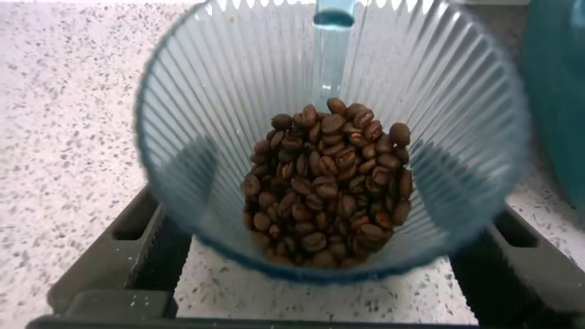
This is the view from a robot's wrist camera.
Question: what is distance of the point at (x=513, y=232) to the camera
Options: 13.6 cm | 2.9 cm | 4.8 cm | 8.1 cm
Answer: 8.1 cm

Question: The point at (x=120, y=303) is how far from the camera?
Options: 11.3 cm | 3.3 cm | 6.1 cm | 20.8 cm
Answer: 6.1 cm

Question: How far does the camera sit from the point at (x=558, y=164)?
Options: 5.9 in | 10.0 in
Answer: 5.9 in

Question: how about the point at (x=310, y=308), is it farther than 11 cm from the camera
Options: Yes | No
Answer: Yes

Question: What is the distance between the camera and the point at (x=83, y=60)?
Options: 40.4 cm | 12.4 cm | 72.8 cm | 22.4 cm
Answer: 22.4 cm

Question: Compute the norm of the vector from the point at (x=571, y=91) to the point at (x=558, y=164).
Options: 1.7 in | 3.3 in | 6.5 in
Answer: 1.7 in

